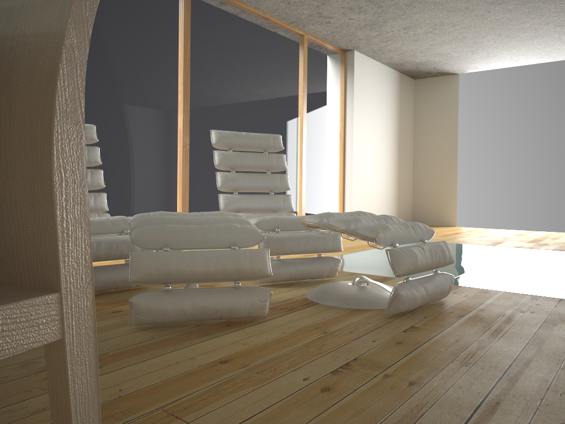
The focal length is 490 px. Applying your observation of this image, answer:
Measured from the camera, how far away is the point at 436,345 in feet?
5.74

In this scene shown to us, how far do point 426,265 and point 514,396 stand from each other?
94 cm

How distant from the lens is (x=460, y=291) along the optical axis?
8.91 feet

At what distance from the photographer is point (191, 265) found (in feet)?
6.28

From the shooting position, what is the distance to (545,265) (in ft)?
12.2

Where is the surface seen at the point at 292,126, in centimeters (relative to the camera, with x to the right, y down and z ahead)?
(11, -83, 572)

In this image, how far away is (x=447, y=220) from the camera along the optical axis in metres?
7.93

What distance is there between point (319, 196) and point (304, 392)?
496 centimetres

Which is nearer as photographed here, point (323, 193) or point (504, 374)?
point (504, 374)

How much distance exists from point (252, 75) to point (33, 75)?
188 inches

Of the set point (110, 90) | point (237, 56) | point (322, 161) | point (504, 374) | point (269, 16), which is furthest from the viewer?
point (322, 161)

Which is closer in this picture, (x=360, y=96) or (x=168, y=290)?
(x=168, y=290)

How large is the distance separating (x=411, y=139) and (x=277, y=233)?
5946 millimetres

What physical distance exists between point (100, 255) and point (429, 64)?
20.2 feet

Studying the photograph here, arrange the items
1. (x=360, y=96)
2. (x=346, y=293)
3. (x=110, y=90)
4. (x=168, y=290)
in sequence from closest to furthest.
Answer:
(x=168, y=290), (x=346, y=293), (x=110, y=90), (x=360, y=96)

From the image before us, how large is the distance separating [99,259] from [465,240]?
173 inches

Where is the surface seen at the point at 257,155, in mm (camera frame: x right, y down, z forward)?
(-179, -299, 3495)

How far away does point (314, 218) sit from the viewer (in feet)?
7.88

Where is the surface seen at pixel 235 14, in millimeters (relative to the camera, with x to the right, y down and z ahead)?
(-469, -1842, 4919)

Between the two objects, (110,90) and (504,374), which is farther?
(110,90)

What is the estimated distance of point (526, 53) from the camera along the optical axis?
21.7 ft

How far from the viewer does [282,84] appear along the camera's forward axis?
5.57m

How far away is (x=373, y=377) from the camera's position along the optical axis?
4.71 ft
